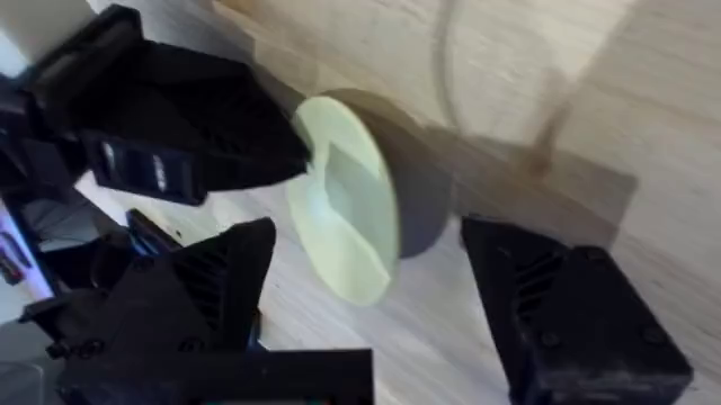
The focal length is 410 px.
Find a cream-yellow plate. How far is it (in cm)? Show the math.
Position in the image: (341, 197)
Edges: (321, 97), (363, 304)
Span in the image = √((363 − 321)² + (304 − 97)²) = 211 px
Actual span ≈ 11.3 cm
Depth = focal length × actual span ÷ span in the image = 410 × 11.3 ÷ 211 = 22.0 cm
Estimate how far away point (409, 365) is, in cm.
31.4
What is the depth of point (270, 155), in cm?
21.9
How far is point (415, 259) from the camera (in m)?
0.252
